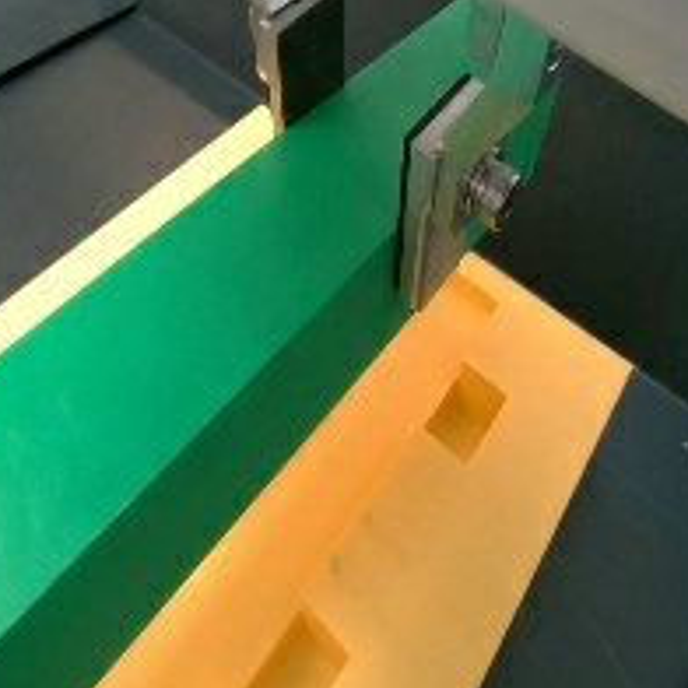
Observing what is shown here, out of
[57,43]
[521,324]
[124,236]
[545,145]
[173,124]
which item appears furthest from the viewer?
[57,43]

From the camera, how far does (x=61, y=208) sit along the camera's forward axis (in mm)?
357

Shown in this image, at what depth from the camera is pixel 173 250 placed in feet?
0.375

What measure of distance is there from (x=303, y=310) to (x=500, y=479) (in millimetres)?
129

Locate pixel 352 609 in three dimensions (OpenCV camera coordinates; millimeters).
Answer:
(3, 67, 184)

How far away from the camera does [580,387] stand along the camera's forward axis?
0.232m

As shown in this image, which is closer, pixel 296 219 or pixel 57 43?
pixel 296 219

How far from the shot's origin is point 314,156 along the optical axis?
131 mm

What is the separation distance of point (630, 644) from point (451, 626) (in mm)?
104

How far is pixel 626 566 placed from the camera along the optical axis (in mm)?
251

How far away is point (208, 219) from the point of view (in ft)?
0.393

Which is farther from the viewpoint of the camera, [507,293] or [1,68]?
[1,68]

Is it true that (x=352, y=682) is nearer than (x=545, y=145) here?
Yes

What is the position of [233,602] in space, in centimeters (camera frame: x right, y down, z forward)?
(-3.9, 6.8, 19.3)

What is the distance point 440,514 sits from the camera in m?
0.202

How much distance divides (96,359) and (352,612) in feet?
0.382

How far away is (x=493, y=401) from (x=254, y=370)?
158 millimetres

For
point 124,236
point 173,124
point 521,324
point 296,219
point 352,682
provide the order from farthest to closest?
point 173,124 > point 124,236 > point 521,324 > point 352,682 > point 296,219

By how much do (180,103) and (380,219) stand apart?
1.145ft

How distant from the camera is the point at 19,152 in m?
0.385

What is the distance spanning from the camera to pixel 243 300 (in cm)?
10.9

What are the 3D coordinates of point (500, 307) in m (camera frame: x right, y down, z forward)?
(0.072, -0.013, 0.253)

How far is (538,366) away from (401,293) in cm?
12.6
